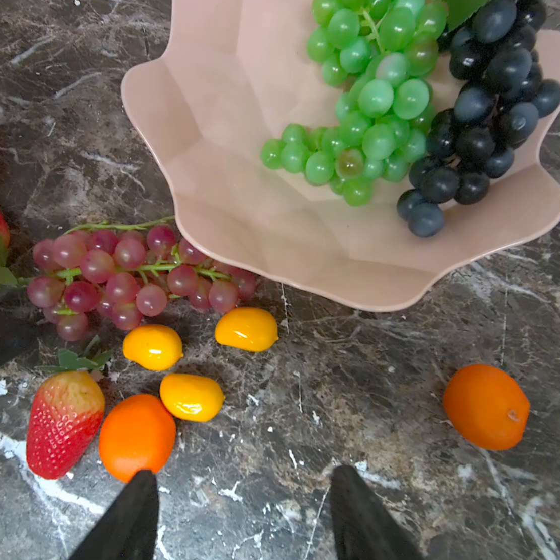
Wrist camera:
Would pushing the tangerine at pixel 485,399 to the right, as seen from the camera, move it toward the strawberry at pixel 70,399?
no
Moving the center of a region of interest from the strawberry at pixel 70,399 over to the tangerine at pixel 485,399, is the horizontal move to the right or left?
right
